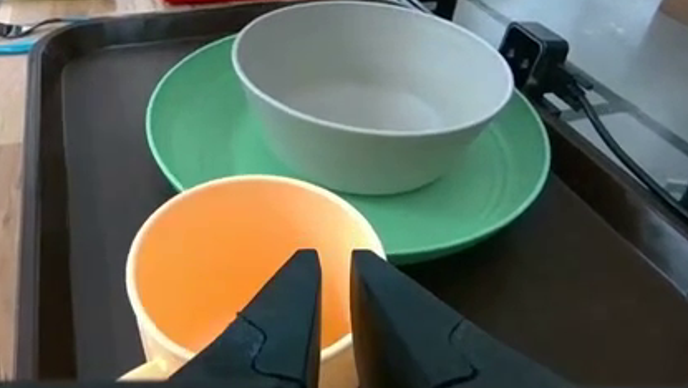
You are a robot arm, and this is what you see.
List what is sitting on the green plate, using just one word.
Bowl

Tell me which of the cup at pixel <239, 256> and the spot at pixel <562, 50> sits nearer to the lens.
The cup at pixel <239, 256>

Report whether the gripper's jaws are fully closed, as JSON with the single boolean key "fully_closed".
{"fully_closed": false}

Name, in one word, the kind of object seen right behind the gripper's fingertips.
Cup

